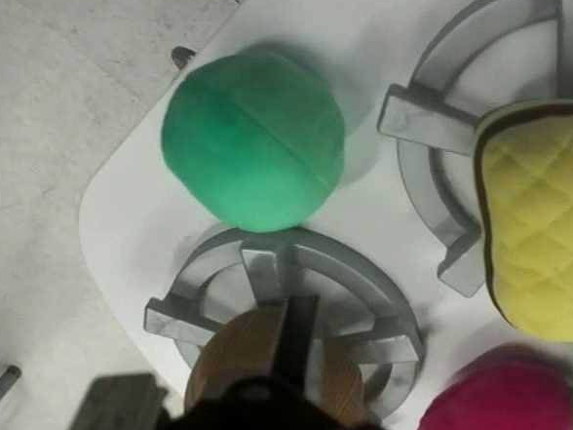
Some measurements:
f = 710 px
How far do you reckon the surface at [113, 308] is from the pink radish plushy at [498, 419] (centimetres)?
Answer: 22.0 cm
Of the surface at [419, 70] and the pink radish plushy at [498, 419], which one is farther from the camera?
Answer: the pink radish plushy at [498, 419]
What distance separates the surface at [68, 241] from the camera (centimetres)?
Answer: 108.6 cm
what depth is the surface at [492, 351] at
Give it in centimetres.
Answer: 34.0 cm
